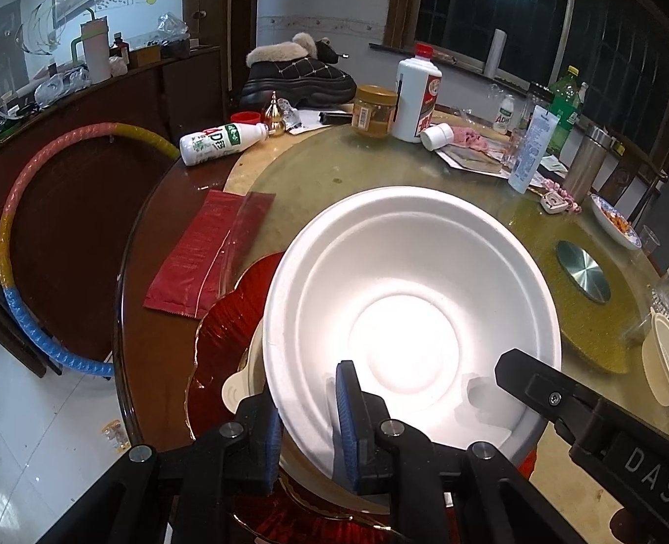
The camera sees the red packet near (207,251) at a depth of 27 centimetres.
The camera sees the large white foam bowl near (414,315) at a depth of 15 centimetres.
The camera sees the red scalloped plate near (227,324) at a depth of 16 centimetres.
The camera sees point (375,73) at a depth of 142 centimetres.
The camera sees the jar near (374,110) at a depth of 44 centimetres.
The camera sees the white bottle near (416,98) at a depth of 44 centimetres.
